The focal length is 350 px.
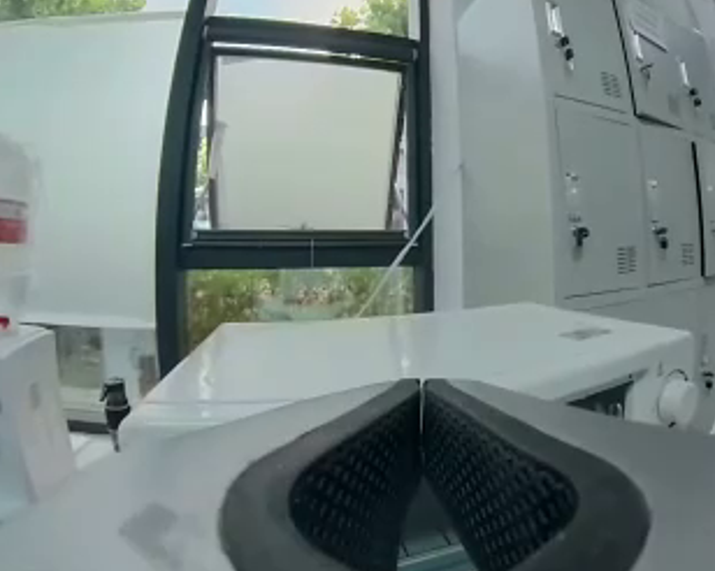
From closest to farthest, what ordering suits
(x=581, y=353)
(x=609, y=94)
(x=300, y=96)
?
1. (x=581, y=353)
2. (x=609, y=94)
3. (x=300, y=96)

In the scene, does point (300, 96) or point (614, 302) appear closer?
point (614, 302)

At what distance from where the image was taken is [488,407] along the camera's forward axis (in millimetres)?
90

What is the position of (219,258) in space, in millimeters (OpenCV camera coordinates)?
(-475, -81, 1197)

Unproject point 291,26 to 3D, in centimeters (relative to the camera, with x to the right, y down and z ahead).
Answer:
(-29.2, -98.0, 112.9)

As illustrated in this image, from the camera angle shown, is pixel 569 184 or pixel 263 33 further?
pixel 263 33

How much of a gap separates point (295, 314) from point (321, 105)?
0.835 metres

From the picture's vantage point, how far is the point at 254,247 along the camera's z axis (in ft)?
3.971

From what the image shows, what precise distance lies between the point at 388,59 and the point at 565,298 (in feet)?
3.764

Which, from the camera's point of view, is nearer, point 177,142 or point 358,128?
point 177,142

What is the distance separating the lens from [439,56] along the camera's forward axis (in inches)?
43.36

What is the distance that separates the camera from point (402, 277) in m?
1.410

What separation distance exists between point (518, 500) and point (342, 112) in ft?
4.761

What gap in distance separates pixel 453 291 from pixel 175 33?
144.1 centimetres

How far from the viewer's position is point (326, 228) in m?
1.411

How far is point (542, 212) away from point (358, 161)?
0.887m

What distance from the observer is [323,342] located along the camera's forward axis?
0.341m

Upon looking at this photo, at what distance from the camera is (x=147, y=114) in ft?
3.720

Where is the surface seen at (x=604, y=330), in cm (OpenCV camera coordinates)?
(22.7, 5.2, 28.4)

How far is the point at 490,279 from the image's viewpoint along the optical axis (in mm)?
894

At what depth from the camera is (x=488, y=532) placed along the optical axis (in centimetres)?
7.7

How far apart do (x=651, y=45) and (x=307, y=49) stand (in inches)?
48.07

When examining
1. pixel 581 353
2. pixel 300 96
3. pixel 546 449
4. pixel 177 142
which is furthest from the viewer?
pixel 300 96
